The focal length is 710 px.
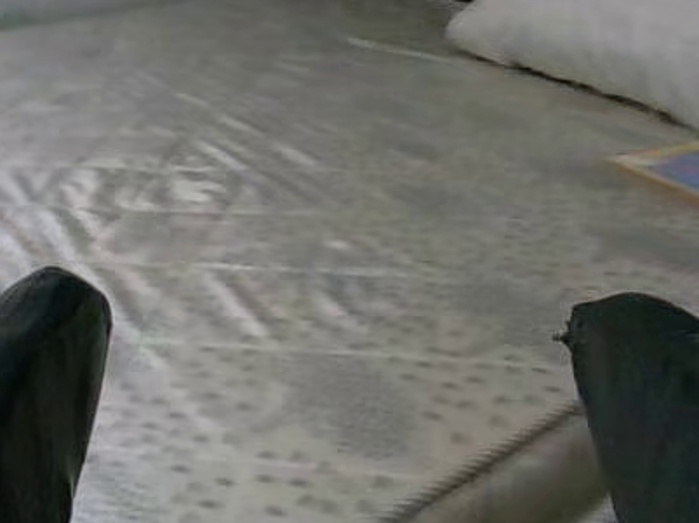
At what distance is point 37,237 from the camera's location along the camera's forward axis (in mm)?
595

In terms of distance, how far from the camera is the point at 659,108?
2.856 feet

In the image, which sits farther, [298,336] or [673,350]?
[298,336]

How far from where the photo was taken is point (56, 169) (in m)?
0.725

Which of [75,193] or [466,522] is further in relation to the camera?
[75,193]

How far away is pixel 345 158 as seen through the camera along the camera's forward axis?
0.741 meters

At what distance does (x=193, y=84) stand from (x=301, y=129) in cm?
24.6

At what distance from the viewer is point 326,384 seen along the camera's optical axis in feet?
1.417

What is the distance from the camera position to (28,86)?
996 millimetres

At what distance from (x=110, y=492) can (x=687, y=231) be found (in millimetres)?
491

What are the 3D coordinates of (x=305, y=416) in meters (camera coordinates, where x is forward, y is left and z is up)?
(0.407, 0.026, -0.089)

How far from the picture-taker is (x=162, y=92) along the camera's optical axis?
94.8 centimetres

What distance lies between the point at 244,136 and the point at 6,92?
1.344 feet

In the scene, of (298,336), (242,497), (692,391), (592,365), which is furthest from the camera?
(298,336)

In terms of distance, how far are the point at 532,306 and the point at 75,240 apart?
0.373 metres

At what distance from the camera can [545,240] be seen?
1.928 ft

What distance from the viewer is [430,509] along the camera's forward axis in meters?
0.358

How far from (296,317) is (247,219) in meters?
0.160

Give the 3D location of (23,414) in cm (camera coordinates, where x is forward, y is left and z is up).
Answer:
(6.7, 3.2, -1.5)

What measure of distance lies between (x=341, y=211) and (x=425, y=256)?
0.344 feet

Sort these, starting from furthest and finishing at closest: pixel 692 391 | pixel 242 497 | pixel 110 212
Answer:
pixel 110 212, pixel 242 497, pixel 692 391

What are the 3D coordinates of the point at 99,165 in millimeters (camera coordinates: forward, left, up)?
(733, 264, 101)

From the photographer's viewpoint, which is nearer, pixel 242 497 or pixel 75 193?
pixel 242 497
